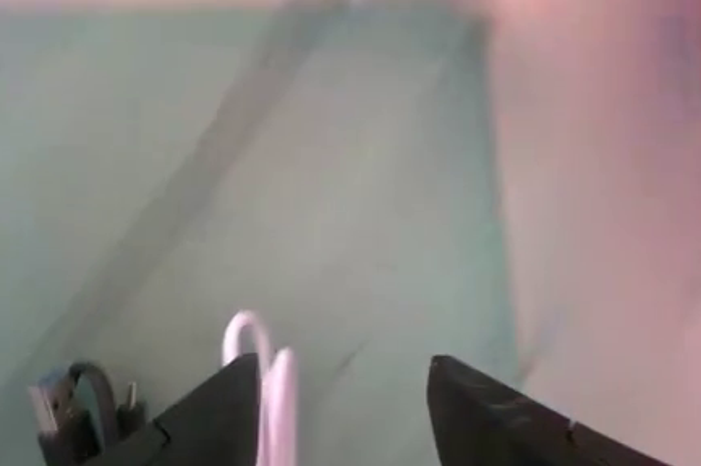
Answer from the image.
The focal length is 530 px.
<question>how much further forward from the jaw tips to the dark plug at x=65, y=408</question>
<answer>16 mm</answer>
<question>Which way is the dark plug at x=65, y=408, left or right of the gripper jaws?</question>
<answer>Left</answer>
